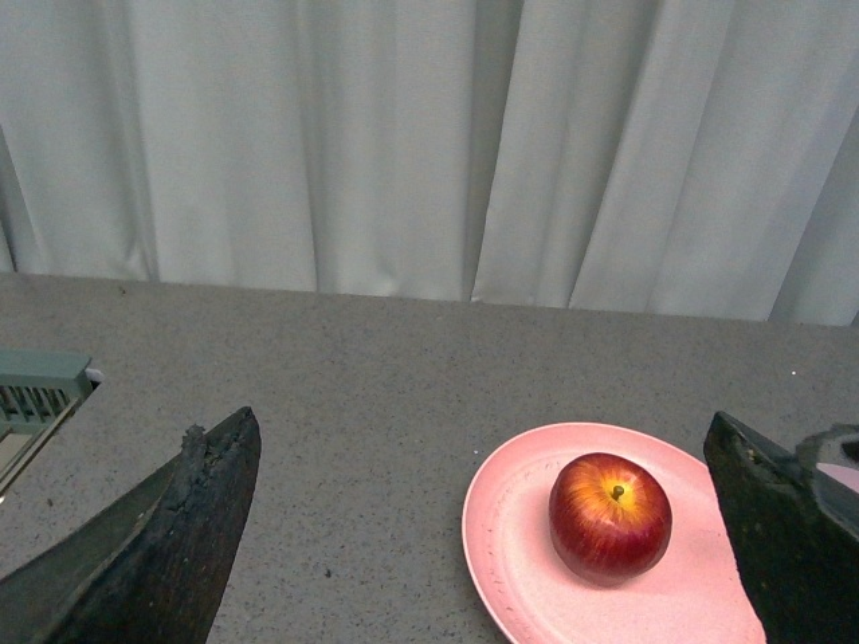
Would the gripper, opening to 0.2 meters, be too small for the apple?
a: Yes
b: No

b

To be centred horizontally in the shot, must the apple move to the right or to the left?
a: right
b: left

b

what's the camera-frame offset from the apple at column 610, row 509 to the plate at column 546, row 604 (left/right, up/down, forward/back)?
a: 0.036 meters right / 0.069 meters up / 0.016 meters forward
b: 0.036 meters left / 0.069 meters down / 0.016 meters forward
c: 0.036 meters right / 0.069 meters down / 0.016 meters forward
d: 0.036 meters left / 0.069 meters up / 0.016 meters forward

b

